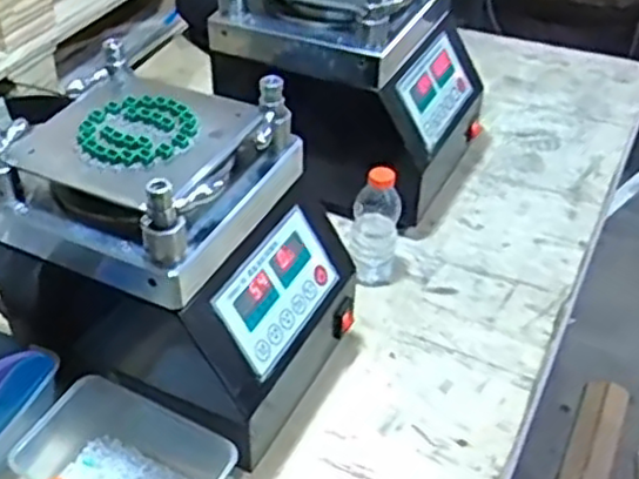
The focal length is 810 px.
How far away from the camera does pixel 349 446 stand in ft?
2.51

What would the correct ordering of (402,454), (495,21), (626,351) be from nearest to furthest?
1. (402,454)
2. (626,351)
3. (495,21)

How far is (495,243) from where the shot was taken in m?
1.00

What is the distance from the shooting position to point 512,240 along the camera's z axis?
39.37 inches

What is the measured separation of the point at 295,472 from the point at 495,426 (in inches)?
7.74

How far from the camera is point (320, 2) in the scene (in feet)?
2.96

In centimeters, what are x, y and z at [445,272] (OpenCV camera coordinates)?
(14.0, 3.8, 95.0)

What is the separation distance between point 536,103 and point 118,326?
733mm

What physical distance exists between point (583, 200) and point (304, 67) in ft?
1.28

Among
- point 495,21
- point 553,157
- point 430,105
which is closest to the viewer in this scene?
point 430,105

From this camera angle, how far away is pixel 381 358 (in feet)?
2.79

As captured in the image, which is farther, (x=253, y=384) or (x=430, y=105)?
(x=430, y=105)

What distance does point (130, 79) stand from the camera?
0.77m

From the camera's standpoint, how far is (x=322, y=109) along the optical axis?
3.161 ft

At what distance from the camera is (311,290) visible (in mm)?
753

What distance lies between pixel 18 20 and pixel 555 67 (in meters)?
0.81

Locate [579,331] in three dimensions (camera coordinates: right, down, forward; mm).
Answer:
(561, 203, 1876)

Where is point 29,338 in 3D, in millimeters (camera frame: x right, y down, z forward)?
(-290, 100, 783)

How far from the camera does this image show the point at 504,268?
0.96 m

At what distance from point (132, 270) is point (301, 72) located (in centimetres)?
38.6

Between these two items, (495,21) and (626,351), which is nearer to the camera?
(626,351)

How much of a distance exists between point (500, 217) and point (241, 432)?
488 millimetres
